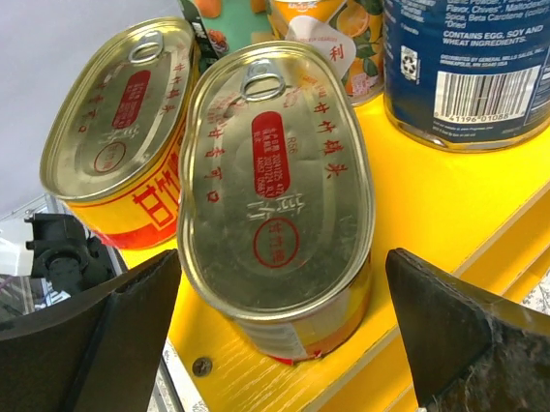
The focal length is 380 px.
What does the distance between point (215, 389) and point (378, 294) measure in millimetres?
71

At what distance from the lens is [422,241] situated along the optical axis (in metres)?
0.157

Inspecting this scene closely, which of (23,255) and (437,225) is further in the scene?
(23,255)

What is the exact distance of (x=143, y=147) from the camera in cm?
16.7

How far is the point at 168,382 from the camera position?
1.634 ft

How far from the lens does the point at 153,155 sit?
0.524ft

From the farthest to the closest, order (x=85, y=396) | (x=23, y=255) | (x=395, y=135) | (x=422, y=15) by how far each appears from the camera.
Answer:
1. (x=23, y=255)
2. (x=395, y=135)
3. (x=422, y=15)
4. (x=85, y=396)

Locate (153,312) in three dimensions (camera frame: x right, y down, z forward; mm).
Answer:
(-38, 34, 119)

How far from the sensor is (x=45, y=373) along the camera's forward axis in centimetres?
6.7

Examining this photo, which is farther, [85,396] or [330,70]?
[330,70]

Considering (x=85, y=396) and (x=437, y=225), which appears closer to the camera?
(x=85, y=396)

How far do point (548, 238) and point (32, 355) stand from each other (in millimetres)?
358

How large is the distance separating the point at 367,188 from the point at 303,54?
8.9cm

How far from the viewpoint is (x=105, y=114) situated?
19.3cm

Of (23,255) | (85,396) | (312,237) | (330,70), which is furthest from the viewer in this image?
(23,255)

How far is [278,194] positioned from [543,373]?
0.093 meters

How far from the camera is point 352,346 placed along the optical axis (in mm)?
136

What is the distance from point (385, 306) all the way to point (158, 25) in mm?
207

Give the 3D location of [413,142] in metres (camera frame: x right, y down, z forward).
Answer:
(0.071, -0.032, 0.190)

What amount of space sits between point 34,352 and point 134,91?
0.539ft

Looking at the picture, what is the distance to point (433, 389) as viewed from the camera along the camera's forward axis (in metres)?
0.102

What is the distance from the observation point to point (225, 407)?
13.3cm

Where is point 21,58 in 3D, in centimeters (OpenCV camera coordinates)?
(-42.3, -24.7, 64.0)
